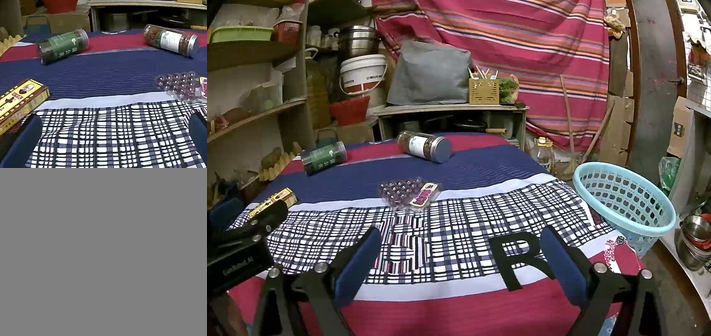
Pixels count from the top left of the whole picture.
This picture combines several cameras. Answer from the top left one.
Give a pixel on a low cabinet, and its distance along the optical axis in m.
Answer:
(155, 11), 0.955 m

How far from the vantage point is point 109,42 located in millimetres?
495

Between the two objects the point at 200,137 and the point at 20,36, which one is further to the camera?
the point at 20,36

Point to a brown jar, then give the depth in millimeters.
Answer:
(171, 41), 409 millimeters

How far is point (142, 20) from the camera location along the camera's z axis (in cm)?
106.0

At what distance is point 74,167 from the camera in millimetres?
195

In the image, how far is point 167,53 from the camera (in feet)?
1.40

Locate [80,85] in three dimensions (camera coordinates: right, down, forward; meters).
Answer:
(-0.043, 0.003, 0.338)

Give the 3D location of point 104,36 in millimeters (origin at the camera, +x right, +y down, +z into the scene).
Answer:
(2, -141, 527)

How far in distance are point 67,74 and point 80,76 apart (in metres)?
0.03

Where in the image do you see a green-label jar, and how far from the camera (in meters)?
(62, 46), 0.419 meters

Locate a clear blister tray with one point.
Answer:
(185, 85)

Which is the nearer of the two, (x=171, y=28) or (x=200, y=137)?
(x=200, y=137)

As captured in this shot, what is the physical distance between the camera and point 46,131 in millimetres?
242

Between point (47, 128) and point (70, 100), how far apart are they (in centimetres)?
6.9

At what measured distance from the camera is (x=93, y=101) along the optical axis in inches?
11.65

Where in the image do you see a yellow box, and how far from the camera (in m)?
(16, 105), 0.261 m

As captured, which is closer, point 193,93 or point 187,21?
point 193,93

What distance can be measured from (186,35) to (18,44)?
0.48 m

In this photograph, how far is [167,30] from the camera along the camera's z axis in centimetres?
42.3

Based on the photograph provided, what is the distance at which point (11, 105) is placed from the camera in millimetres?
260

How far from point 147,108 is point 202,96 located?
3.79 inches
